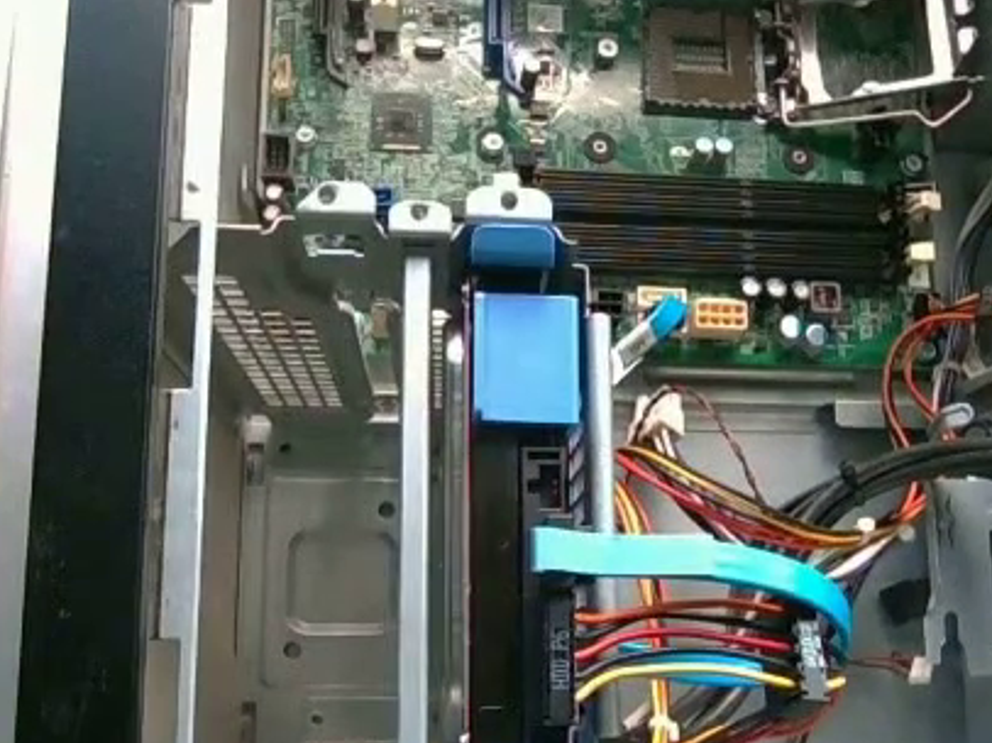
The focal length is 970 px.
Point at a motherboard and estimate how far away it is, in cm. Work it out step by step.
Pixel: (585, 54)
Opposite edges: (262, 141), (927, 141)
Size in the image = 927 - 262 = 665 px
Physical size ~ 24.7 cm
Depth = focal length * physical size / size in the image = 970 * 24.7 / 665 = 36.0 cm
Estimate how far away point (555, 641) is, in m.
0.18
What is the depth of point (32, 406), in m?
0.34
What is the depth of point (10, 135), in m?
0.35
